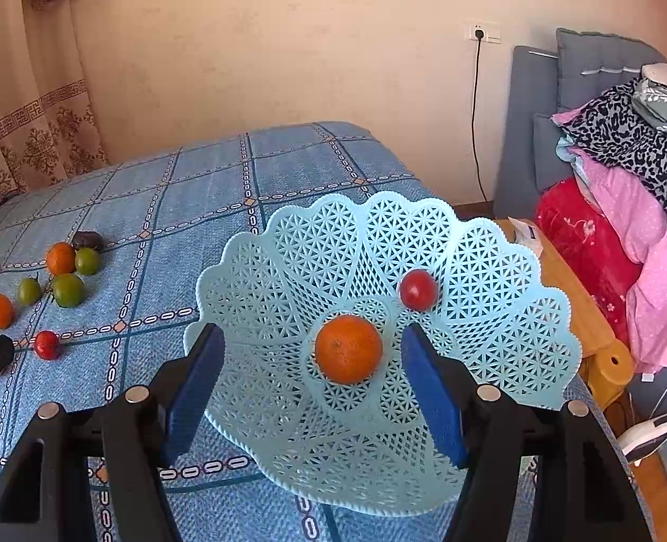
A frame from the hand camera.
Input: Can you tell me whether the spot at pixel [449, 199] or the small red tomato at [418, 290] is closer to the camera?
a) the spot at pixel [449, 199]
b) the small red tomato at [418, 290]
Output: b
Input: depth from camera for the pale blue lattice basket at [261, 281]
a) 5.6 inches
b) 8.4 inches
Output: b
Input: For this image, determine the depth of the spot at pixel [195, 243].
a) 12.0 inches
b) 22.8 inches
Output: a
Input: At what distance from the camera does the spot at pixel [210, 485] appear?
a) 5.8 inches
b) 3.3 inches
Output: a
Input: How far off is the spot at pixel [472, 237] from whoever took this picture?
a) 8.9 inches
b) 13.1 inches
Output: a
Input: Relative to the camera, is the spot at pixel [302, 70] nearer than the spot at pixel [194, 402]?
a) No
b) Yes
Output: a
